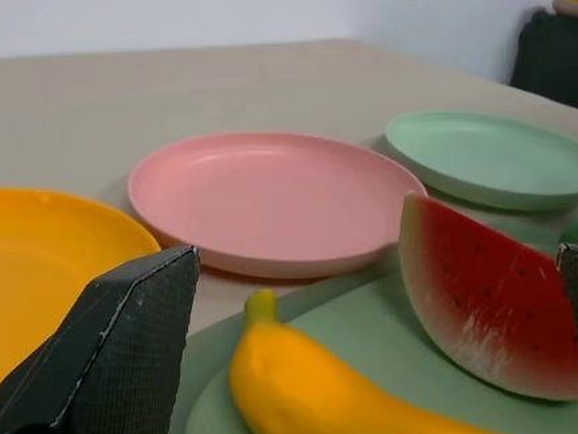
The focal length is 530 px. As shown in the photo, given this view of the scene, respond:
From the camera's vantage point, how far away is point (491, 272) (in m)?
0.228

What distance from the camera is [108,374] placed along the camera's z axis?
0.066 meters

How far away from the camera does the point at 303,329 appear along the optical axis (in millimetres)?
249

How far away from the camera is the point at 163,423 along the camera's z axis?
0.083 m

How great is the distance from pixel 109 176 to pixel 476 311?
0.280 meters

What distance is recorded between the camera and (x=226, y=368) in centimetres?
21.7

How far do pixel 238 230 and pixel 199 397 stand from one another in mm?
137

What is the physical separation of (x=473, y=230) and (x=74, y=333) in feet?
0.653

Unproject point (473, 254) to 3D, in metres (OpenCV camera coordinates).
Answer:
(0.083, 0.017, 0.233)

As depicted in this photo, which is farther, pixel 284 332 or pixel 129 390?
pixel 284 332

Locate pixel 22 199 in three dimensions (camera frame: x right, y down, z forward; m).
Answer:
(-0.155, -0.010, 0.322)

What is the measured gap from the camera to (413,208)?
25.9 cm

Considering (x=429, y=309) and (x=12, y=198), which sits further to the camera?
(x=12, y=198)

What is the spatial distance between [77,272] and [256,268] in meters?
0.093

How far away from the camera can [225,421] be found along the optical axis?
0.646ft

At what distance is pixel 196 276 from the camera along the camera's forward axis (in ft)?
0.332

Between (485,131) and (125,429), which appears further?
(485,131)

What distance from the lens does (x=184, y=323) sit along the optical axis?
0.311 feet

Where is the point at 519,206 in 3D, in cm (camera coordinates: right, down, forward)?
(17.1, -0.8, 38.1)

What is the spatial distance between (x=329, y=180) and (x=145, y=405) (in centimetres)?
33.8

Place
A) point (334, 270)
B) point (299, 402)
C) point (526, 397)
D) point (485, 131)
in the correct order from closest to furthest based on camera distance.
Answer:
point (299, 402)
point (526, 397)
point (334, 270)
point (485, 131)

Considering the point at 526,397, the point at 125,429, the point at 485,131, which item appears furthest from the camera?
the point at 485,131

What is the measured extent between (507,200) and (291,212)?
0.529 feet
